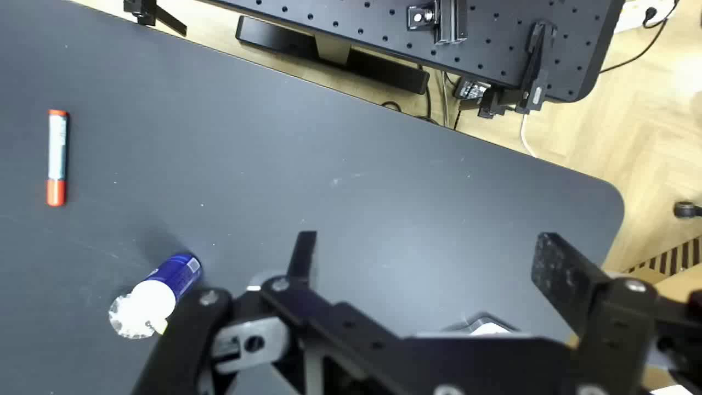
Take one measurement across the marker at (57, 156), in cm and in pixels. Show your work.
Real size ≈ 13.2 cm
Edge pixels: (56, 206), (58, 110)
Size in the image = √((58 − 56)² + (206 − 110)²) = 96 px
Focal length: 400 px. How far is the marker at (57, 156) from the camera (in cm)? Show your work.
Depth = focal length × real size ÷ size in the image = 400 × 13.2 ÷ 96 = 55.0 cm
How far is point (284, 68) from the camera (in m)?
1.255
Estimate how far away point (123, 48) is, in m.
0.527
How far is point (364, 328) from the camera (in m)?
0.090
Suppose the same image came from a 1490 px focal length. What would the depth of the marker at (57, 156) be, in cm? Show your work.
Depth = focal length × real size ÷ size in the image = 1490 × 13.2 ÷ 96 = 204.9 cm
